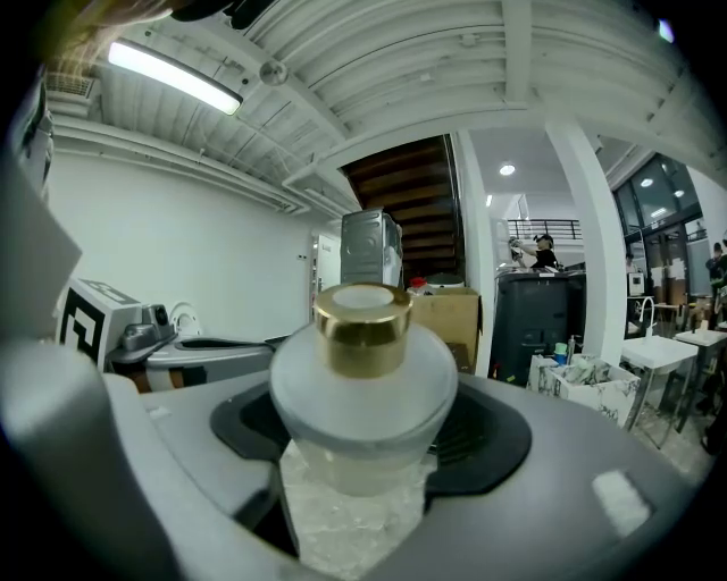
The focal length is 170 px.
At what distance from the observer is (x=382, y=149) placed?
4.806ft

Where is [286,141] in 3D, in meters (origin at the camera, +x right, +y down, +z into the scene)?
(-0.906, -1.666, 1.499)

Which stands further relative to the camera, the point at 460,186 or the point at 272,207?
the point at 272,207

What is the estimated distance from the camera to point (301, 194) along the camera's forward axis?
221.5 centimetres

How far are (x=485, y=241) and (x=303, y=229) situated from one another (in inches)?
115.31

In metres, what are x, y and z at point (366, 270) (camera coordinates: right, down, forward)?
(-0.003, -0.157, 1.586)

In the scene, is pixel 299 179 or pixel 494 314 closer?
pixel 494 314

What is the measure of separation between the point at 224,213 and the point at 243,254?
2.077ft

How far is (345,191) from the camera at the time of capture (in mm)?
2243

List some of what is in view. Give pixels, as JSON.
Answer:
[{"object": "bottle", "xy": [364, 393]}]

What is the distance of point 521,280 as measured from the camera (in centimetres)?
101.9

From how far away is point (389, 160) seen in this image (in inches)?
65.92

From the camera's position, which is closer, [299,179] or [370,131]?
[370,131]

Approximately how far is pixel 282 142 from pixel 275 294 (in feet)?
7.101

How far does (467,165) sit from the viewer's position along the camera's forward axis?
1116 millimetres

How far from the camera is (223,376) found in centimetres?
9.3

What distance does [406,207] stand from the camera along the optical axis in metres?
2.243

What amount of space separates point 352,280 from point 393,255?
18.38 inches
